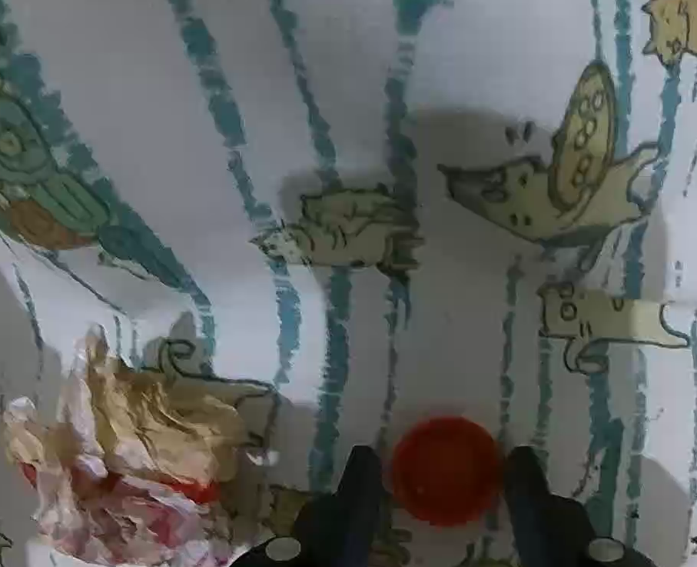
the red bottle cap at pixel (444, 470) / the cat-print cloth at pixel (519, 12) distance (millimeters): 106
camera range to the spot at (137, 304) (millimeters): 140
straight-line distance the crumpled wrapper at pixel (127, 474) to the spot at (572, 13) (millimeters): 121
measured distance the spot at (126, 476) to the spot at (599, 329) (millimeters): 134
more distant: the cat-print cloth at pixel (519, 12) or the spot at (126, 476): spot at (126, 476)
